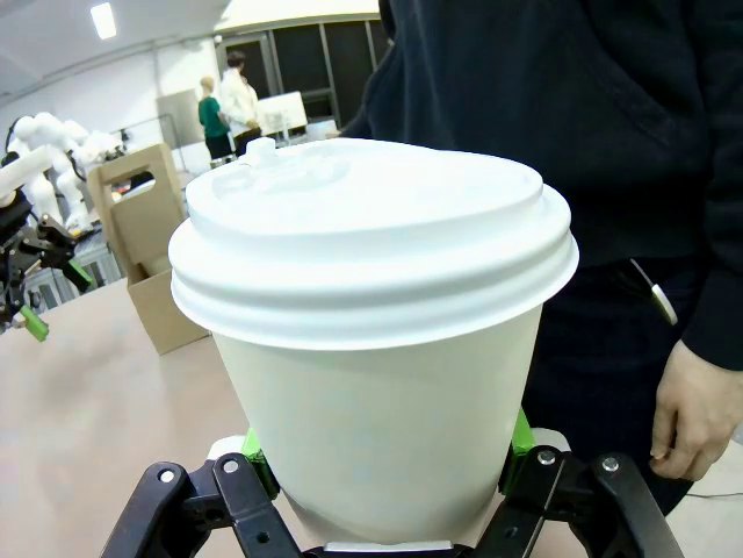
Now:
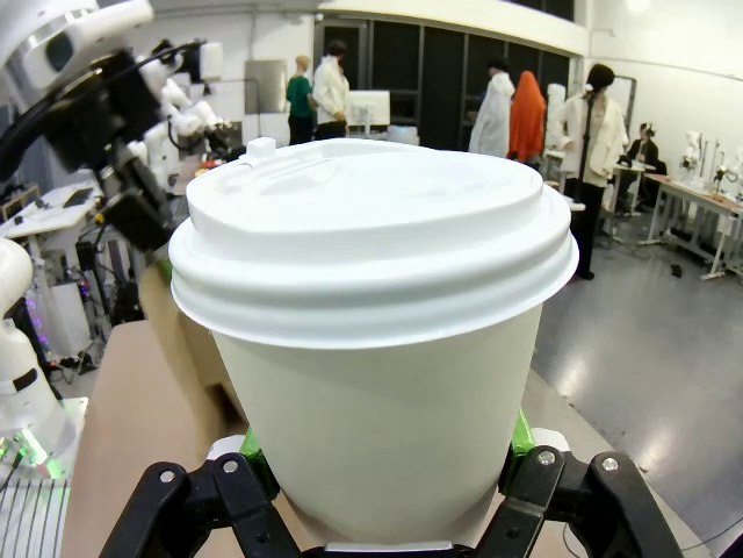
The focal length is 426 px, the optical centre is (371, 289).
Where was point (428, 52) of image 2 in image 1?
[333, 48]
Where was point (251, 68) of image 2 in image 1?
[162, 104]
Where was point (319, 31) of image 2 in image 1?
[221, 53]
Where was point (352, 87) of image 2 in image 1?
[261, 96]
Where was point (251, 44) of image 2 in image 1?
[158, 81]
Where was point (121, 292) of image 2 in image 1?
hidden
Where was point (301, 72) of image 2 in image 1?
[208, 93]
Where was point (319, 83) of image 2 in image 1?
[224, 96]
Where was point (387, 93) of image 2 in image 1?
[298, 95]
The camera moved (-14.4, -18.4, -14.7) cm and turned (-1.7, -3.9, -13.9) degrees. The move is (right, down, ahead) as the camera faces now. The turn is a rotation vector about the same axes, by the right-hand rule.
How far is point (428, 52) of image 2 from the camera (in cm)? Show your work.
Match in image 1: (333, 48)
Lens distortion: too large to triangulate
Estimated depth ≈ 547.6 cm
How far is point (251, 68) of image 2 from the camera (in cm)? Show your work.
Match in image 1: (162, 104)
Lens distortion: too large to triangulate
Estimated depth ≈ 495.3 cm
